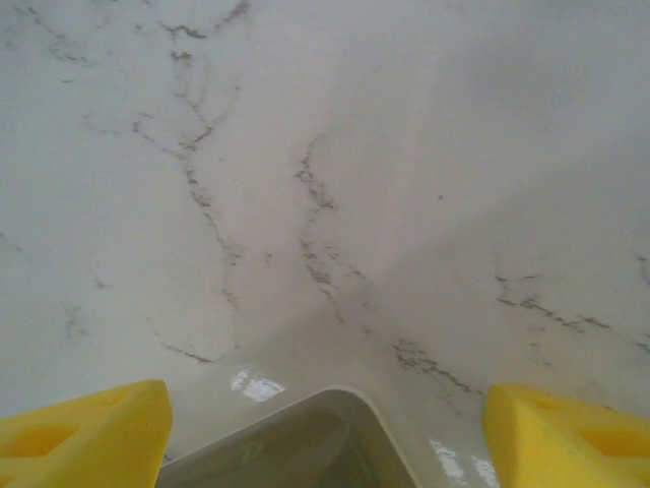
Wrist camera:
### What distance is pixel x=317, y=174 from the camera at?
10.2 centimetres

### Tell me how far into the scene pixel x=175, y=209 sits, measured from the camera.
11.7 centimetres

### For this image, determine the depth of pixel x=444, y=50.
9.0 centimetres

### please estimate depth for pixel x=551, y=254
8.7 centimetres

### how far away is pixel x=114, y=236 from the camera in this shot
12.5 centimetres

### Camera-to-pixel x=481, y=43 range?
8.8 centimetres

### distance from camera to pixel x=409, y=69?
9.3 centimetres

